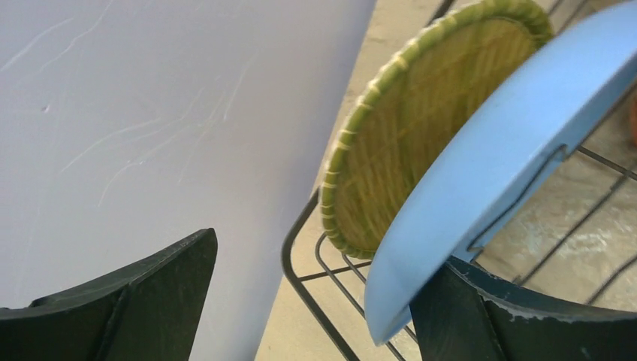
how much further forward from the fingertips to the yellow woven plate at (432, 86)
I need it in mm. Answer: 74 mm in the pointing direction.
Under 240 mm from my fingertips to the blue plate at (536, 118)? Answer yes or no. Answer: Yes.
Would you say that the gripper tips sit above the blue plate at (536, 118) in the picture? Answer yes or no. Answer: No.
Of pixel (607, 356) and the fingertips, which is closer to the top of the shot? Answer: The fingertips are closer to the top edge than pixel (607, 356).
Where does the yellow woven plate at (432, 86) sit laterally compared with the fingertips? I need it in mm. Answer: 66 mm right or so.
